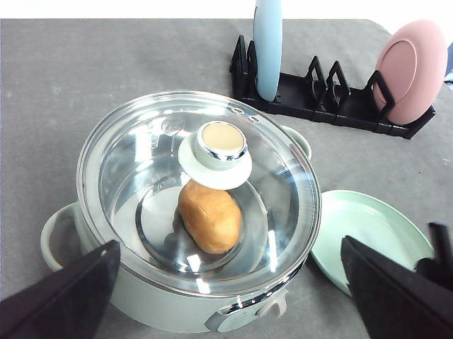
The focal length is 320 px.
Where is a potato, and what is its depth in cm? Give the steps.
Location: (209, 212)
Edge pixels: (187, 183), (232, 246)
Apparent size = sqrt((232 - 187)^2 + (246 - 183)^2) = 77 px
Real size ≈ 8.7 cm
Depth = focal length * real size / apparent size = 320 * 8.7 / 77 = 36.2 cm
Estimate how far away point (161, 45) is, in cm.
68.4
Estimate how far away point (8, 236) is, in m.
0.375
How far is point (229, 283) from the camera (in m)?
0.278
